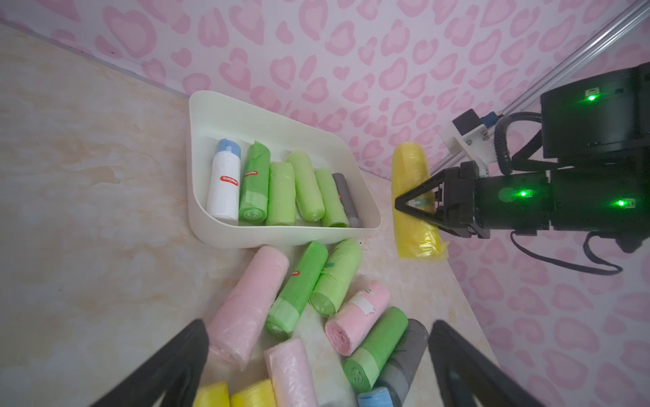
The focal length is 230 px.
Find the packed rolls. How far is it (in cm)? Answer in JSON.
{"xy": [281, 193], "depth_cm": 39.5}
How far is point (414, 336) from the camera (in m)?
0.40
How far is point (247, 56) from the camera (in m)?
0.46
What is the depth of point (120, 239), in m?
0.27
